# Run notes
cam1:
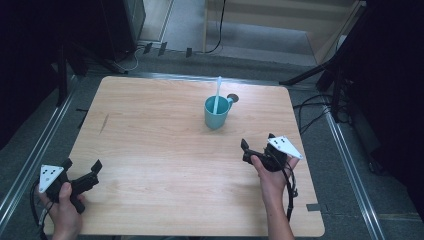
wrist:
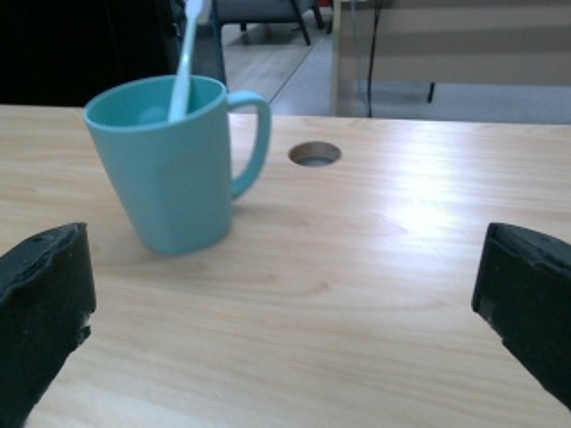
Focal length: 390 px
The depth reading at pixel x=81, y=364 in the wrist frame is 200 millimeters.
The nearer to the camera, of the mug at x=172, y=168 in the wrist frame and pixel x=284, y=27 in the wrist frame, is the mug at x=172, y=168 in the wrist frame.
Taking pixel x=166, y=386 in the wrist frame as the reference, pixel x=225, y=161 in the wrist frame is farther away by 57 millimeters.
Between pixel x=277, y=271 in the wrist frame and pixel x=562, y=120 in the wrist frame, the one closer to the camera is pixel x=277, y=271 in the wrist frame.
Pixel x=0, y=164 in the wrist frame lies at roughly 391 millimeters from the camera.
